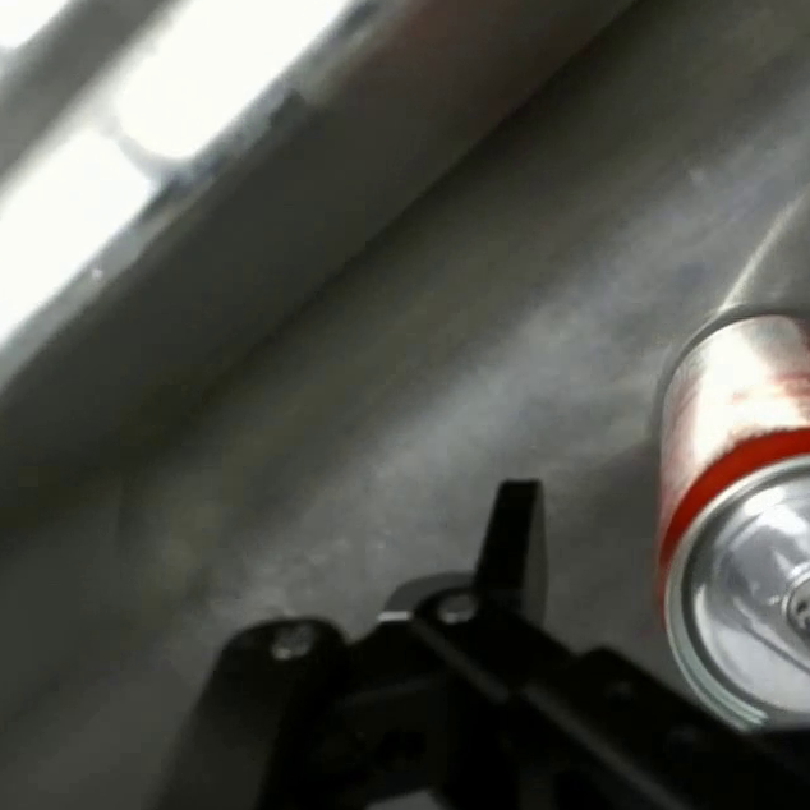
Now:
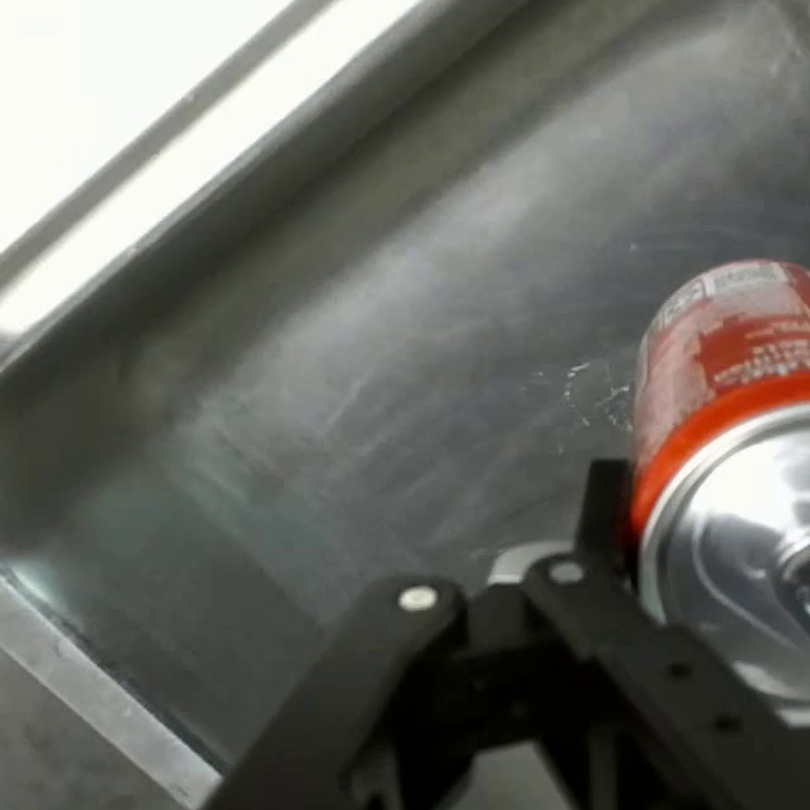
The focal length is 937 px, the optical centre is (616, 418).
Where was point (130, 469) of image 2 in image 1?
[130, 691]
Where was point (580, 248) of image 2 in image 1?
out of view
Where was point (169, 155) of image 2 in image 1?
[115, 72]
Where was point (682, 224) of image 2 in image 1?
out of view
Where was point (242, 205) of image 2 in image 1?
[292, 214]
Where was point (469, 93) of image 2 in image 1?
[673, 49]
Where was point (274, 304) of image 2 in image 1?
[361, 411]
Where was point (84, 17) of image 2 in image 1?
out of view
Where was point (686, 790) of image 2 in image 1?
on the gripper
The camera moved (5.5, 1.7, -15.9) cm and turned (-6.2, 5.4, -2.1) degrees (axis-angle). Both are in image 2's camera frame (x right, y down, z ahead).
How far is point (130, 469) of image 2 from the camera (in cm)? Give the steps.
Same point in image 1: (130, 691)
Lens distortion: small
With the camera's turn undone = (130, 691) rotated by (6.2, -5.4, 2.1) degrees = (18, 576)
Disparity in x = 18 - 130 = -112 px
Pixels from centre = 18 - 616 = -598 px
Depth = (focal length * move right - pixels from centre * move ahead) / disparity = (937 * 5.5 - (-598) * (-15.9)) / (-112) = (5153.5 - 9508.2) / (-112) = -4354.7 / (-112) = 38.9 cm
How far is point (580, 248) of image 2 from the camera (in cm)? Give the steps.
Same point in image 1: out of view, so can't triangulate
Depth ~ 40.4 cm
